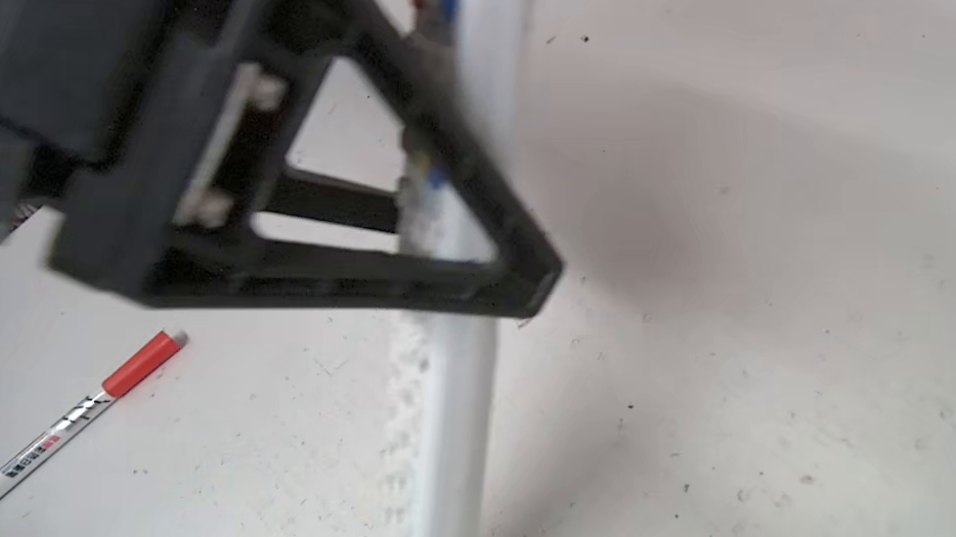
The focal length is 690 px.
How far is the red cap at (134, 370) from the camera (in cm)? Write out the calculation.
Real size ≈ 4.3 cm
Edges: (108, 394), (172, 338)
Size in the image = sqrt((172 - 108)^2 + (394 - 338)^2) = 85 px
Distance from the camera = focal length * real size / size in the image = 690 * 4.3 / 85 = 34.9 cm
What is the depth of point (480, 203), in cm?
14.7
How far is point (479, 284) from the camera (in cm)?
15.6
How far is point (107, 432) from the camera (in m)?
0.363
